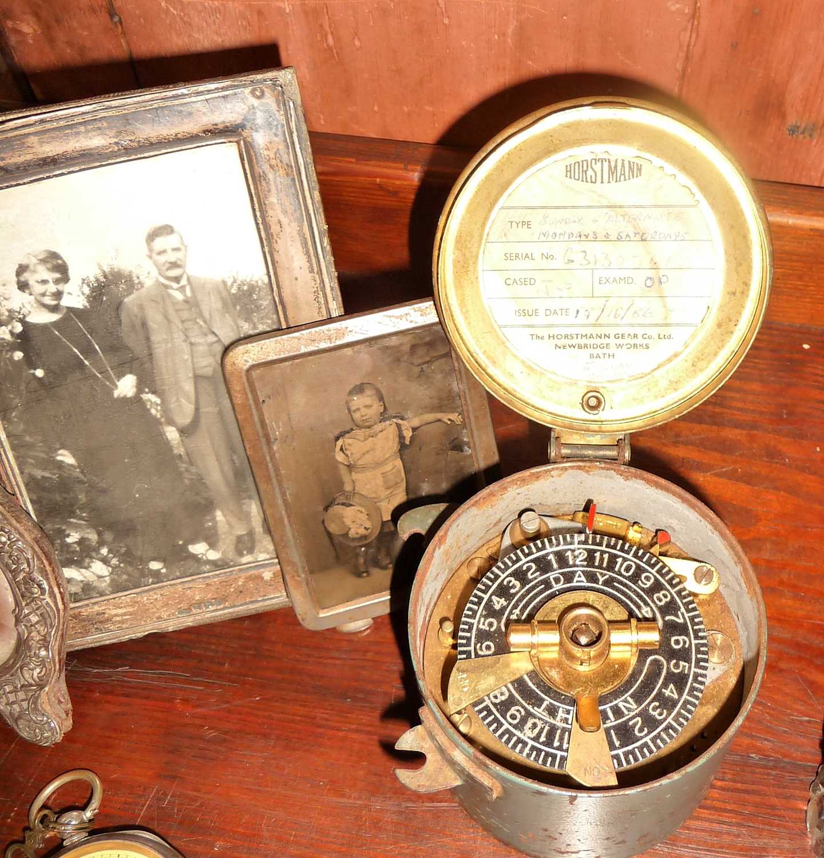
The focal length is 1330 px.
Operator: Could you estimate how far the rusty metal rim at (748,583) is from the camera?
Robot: About 38.1 cm from the camera.
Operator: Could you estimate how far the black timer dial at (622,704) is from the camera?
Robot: About 37.5 cm from the camera.
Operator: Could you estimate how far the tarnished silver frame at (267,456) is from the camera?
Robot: About 42.2 cm from the camera.
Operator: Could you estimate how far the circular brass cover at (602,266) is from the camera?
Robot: About 38.9 cm from the camera.
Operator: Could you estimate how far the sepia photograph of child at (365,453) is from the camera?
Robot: About 43.2 cm from the camera.
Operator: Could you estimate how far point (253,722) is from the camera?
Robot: About 42.8 cm from the camera.
